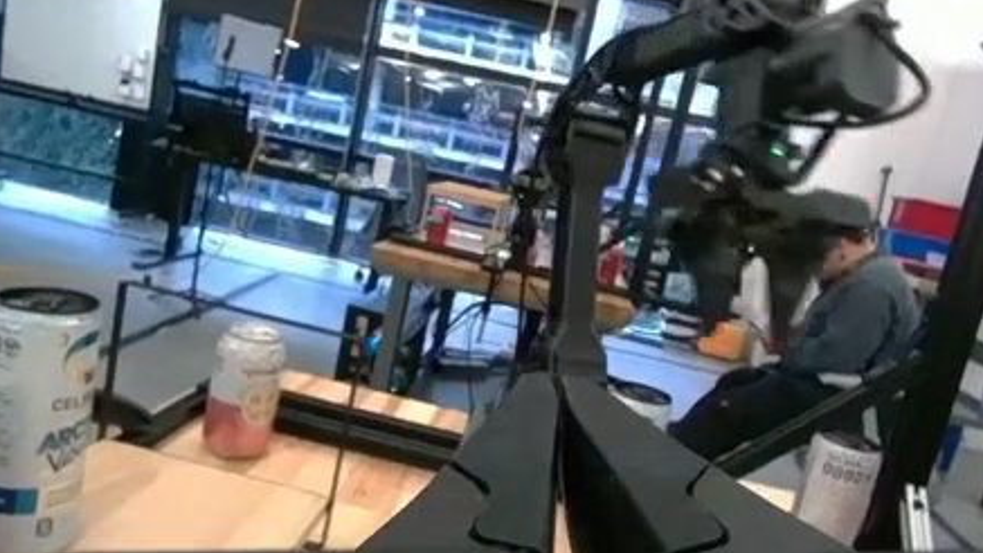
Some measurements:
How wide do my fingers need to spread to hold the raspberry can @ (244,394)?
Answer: The raspberry can @ (244,394): about 6.5 centimeters.
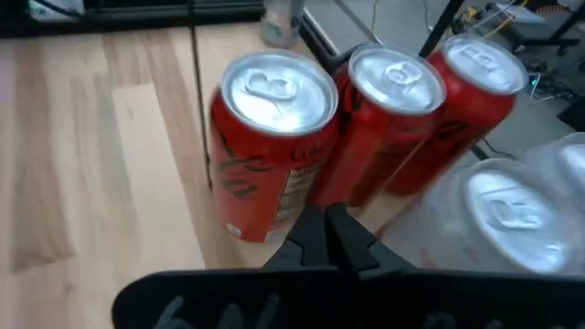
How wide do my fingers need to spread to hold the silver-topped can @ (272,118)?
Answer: The silver-topped can @ (272,118): about 6.2 centimeters.
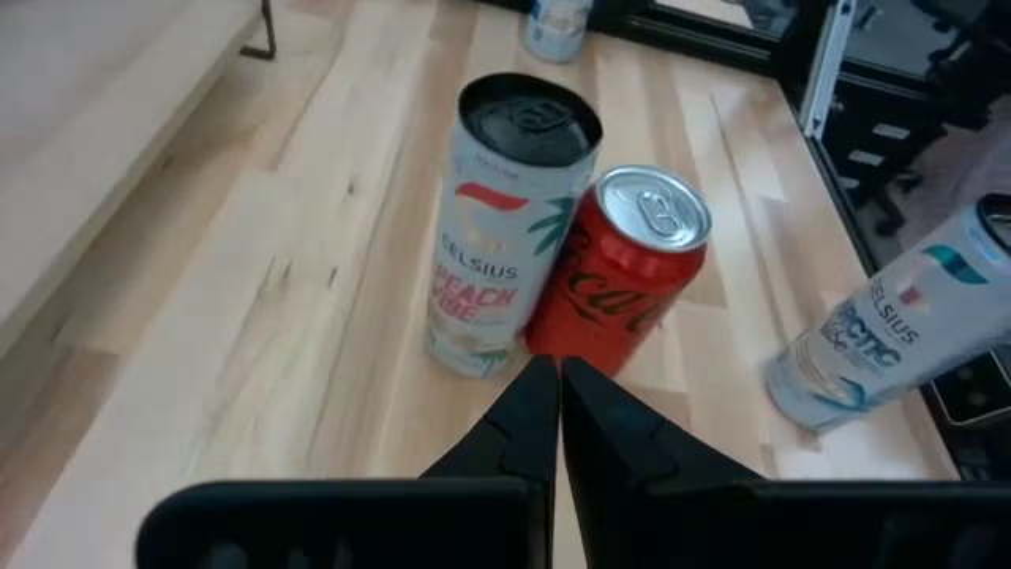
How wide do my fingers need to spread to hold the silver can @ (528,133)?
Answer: The silver can @ (528,133): about 5.1 centimeters.
